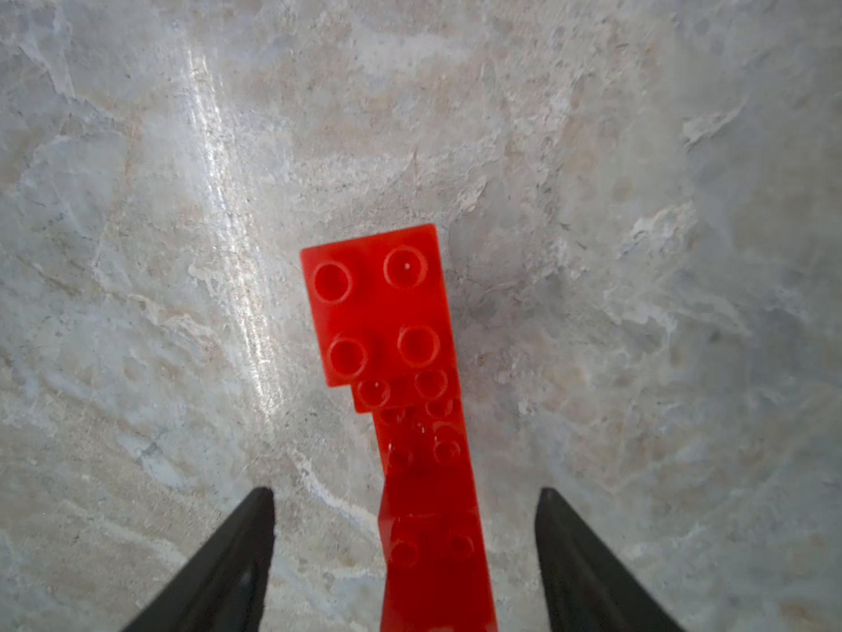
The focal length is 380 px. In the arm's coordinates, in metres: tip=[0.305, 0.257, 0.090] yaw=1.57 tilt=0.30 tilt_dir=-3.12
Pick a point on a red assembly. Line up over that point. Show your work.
Red assembly: at (376, 290)
Spot straight below the gripper: (415, 459)
Offset right in the image ≈ -0.009 m
Offset up in the image ≈ 0.052 m
Image right, in the arm's axes = (cos(yaw), sin(yaw)) = (cos(1.57), sin(1.57)) = (0.001, 1.000)
Image up, in the arm's axes = (-sin(yaw), cos(yaw)) = (-1.000, 0.001)
Move = offset right × image right + offset up × image up = -0.009 × (0.001, 1.000) + 0.052 × (-1.000, 0.001) = (-0.052, -0.009) m
Target = tip + move = (0.305, 0.257) + (-0.052, -0.009) = (0.253, 0.248) m
Distance to move = √((-0.052)² + (-0.009)²) = 0.053 m
Lined up to begin with (within 0.02 m)? 0.053 ≥ 0.02, so no
